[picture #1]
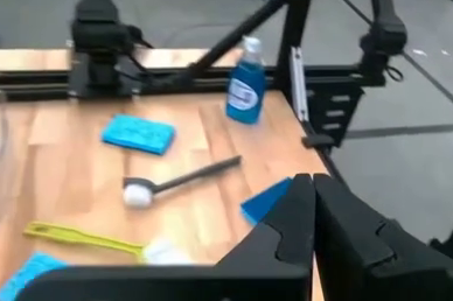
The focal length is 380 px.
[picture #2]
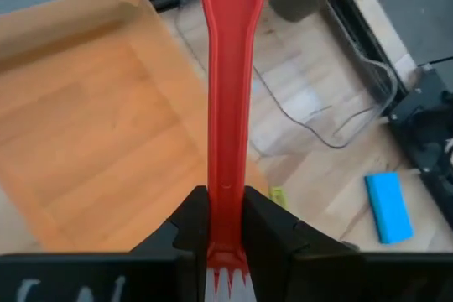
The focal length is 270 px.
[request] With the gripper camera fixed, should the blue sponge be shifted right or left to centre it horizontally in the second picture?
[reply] left
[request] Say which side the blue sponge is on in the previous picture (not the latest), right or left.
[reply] left
